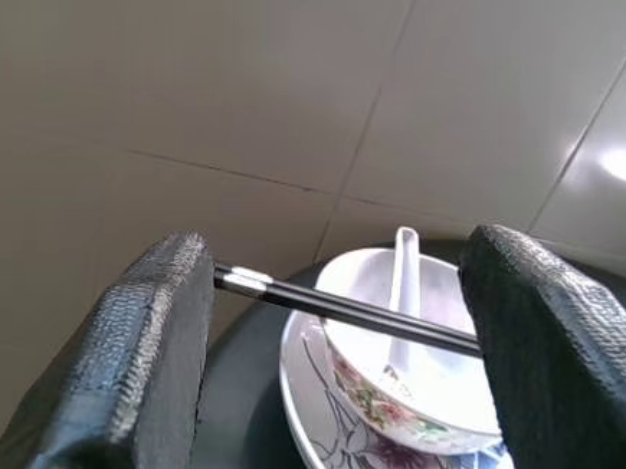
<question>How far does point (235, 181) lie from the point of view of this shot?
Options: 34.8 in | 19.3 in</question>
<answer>19.3 in</answer>
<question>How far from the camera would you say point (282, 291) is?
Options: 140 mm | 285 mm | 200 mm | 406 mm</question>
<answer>285 mm</answer>
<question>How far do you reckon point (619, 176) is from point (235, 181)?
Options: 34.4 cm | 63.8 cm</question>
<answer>34.4 cm</answer>
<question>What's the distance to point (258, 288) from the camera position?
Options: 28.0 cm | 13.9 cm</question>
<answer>28.0 cm</answer>
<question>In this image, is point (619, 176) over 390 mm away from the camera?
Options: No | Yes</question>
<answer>Yes</answer>
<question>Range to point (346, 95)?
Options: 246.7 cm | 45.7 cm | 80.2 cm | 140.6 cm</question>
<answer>45.7 cm</answer>
